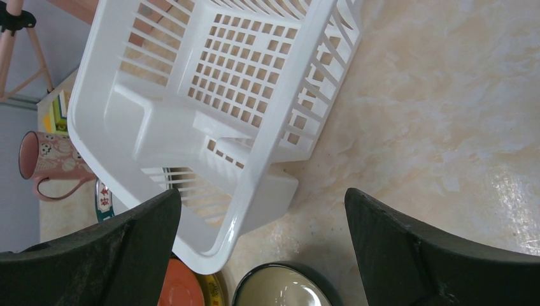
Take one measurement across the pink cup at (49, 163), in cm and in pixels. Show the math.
Actual size ≈ 13.6 cm
Edges: (28, 132), (71, 194)
Apparent size = sqrt((71 - 28)^2 + (194 - 132)^2) = 75 px
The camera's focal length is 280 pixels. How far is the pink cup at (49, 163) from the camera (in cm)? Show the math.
Distance = focal length * actual size / apparent size = 280 * 13.6 / 75 = 50.8 cm
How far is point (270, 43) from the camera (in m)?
0.366
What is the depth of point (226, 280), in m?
0.383
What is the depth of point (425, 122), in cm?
27.3
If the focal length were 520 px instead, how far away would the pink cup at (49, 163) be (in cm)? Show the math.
Distance = focal length * actual size / apparent size = 520 * 13.6 / 75 = 94.3 cm
